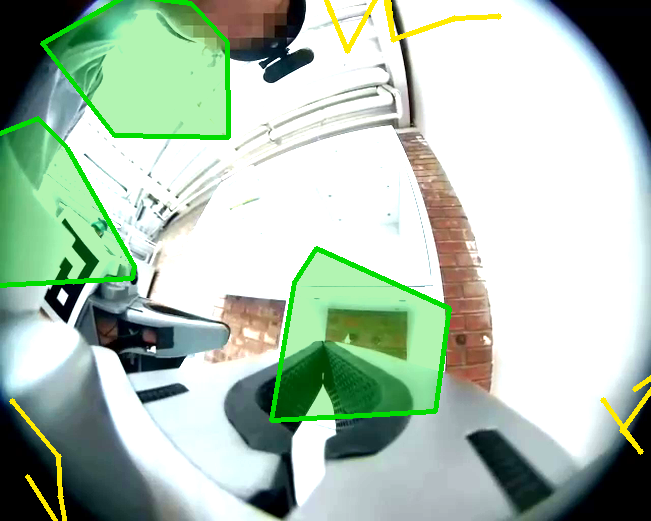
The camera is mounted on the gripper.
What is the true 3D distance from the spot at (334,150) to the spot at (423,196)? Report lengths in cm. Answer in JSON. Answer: {"result_cm": 47.2}
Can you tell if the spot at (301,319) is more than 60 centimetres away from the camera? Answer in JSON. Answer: {"result": false}
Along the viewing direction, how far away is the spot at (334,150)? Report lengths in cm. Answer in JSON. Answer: {"result_cm": 58.2}
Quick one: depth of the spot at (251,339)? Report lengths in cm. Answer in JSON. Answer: {"result_cm": 65.8}
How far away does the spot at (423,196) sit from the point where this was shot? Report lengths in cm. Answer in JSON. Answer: {"result_cm": 63.7}
